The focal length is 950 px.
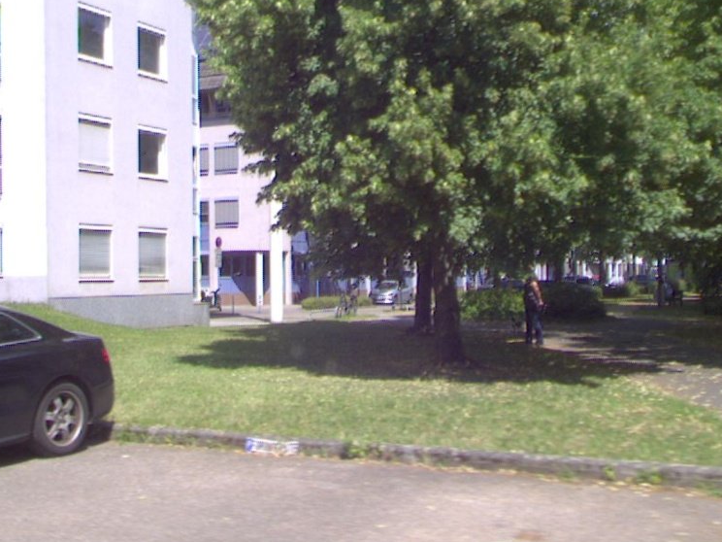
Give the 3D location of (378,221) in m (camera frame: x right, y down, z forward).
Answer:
(0.22, -0.65, 13.02)

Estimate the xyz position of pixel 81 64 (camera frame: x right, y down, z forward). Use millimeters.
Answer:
(-8063, -5679, 26617)

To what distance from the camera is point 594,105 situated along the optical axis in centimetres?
1207

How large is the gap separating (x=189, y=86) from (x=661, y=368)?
66.5 ft

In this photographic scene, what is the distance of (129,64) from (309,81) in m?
15.3

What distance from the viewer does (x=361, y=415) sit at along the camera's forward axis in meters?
9.95

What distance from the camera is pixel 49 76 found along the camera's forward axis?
25.6 m

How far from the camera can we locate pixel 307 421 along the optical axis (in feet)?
30.3

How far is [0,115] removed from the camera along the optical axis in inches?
1021

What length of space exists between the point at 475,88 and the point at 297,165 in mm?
3151

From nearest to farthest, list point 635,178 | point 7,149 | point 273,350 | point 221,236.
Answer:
point 635,178 → point 273,350 → point 7,149 → point 221,236

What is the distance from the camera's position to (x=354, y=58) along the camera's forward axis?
498 inches

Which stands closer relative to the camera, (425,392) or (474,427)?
(474,427)

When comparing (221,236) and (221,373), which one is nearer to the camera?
(221,373)

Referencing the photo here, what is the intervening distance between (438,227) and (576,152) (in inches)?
82.7

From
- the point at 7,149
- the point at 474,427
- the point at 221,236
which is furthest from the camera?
the point at 221,236

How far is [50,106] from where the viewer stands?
25545 mm

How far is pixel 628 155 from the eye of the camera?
1191cm

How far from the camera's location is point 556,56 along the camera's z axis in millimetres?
12638

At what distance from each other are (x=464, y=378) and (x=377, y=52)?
4702 mm

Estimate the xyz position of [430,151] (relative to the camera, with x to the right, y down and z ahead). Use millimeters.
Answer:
(823, -1404, 11767)

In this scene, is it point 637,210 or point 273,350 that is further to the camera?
point 273,350

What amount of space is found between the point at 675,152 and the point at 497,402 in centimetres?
342
